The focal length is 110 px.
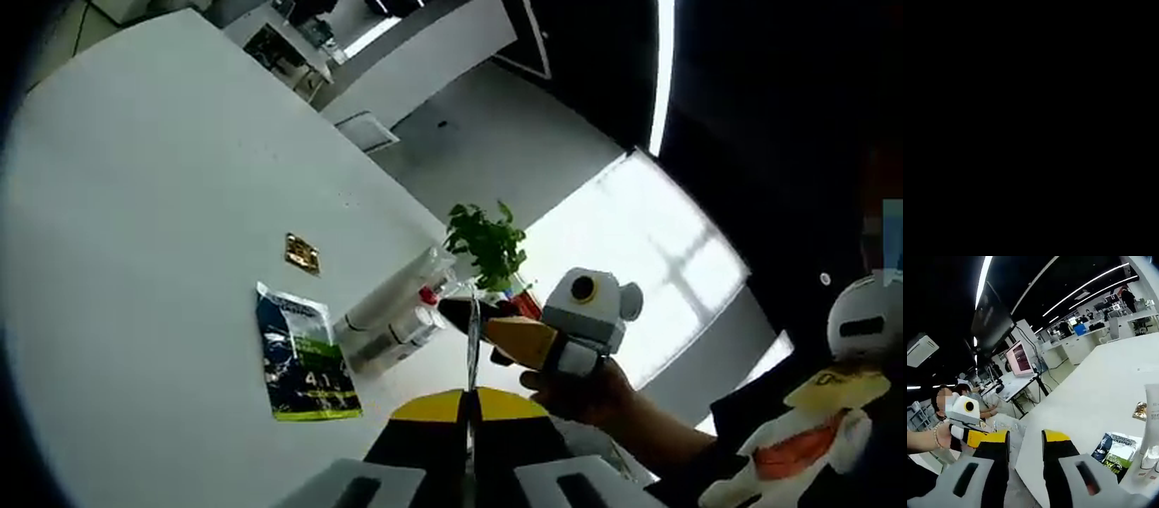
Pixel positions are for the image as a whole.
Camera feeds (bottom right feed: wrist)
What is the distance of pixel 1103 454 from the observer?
0.19 meters

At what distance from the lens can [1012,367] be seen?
3.086 feet

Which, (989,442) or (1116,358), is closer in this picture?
(989,442)

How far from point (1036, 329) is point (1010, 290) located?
3438 mm

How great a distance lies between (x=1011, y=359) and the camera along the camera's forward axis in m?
0.90

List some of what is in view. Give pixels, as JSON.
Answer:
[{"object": "clear sachet", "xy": [1009, 425]}, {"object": "gold packet", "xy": [1140, 409]}, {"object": "green sachet pack", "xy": [1116, 450]}]

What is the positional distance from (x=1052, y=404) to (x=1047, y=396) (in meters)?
0.11

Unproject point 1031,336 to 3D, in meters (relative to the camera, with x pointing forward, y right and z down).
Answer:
(4.604, -0.038, -1.994)

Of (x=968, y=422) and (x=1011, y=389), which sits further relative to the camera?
(x=1011, y=389)

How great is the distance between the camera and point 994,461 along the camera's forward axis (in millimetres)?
53

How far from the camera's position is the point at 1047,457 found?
0.216ft

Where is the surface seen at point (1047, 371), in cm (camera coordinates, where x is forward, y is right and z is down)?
(400.4, 54.4, -37.1)

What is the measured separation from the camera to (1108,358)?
61.6 centimetres

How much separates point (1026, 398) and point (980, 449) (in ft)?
8.83

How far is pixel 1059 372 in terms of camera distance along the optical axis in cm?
322.9

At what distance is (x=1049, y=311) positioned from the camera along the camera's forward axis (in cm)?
496.4

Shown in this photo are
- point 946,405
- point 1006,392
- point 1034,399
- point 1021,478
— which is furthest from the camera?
point 1034,399

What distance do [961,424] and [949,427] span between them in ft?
0.14
